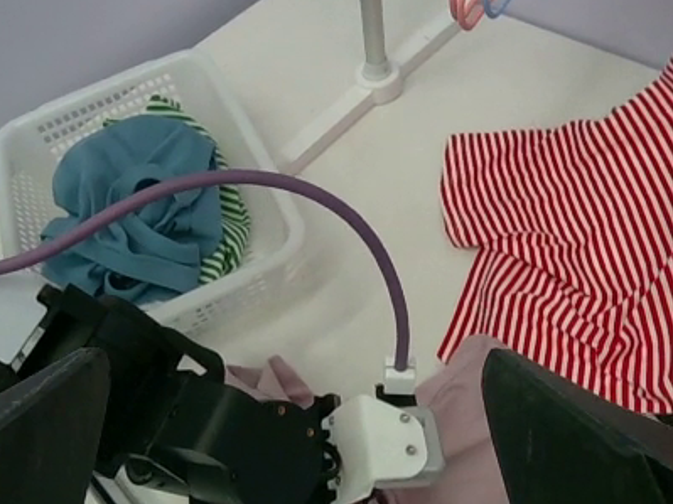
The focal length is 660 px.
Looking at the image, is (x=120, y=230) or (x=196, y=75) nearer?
(x=120, y=230)

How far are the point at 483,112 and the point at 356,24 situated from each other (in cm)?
25.1

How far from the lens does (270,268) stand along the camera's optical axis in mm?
555

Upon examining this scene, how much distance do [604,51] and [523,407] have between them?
0.787m

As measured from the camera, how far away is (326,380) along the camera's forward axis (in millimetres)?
595

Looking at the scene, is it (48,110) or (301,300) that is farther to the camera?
(48,110)

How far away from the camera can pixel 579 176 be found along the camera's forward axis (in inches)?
26.74

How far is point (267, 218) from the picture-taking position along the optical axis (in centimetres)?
67.2

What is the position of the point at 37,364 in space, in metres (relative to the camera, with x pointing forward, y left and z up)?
(0.317, 0.148, -0.056)

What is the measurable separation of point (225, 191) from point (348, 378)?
0.249m

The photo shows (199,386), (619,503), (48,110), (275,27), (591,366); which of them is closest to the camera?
(619,503)

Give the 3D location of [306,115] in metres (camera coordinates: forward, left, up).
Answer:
(0.820, 0.038, 0.168)

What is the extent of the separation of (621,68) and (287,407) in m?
0.644

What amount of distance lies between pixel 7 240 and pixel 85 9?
0.385m

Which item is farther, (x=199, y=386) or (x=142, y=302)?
(x=142, y=302)

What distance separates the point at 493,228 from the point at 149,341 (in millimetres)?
412

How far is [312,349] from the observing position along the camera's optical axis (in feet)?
2.027

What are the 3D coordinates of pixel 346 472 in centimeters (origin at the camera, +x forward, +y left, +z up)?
(39.2, -0.6, -13.3)

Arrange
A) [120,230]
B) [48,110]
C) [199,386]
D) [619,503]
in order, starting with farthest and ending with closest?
[48,110], [120,230], [199,386], [619,503]

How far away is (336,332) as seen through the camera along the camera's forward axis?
625mm

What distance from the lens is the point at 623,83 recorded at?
2.526 ft

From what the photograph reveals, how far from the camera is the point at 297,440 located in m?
0.330

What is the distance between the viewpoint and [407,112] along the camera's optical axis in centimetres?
79.5
